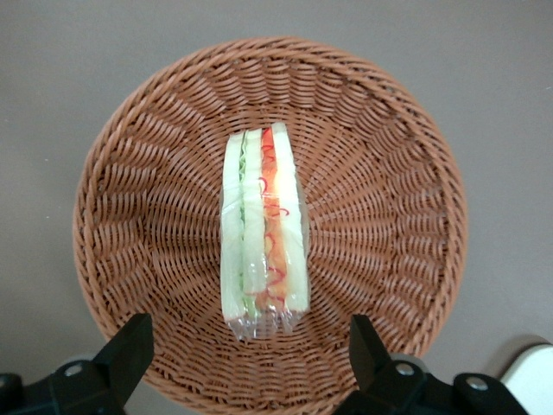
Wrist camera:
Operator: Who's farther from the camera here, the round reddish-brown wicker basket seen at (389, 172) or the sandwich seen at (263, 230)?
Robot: The round reddish-brown wicker basket is further away.
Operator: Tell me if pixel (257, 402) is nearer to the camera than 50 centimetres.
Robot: yes
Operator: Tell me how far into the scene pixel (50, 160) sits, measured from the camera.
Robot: Depth: 29.0 centimetres.
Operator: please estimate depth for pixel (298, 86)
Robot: 26.0 centimetres.
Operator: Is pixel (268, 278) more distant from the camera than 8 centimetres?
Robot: yes
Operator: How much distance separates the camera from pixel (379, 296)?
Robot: Pixel (379, 296) sits about 29.6 centimetres away.
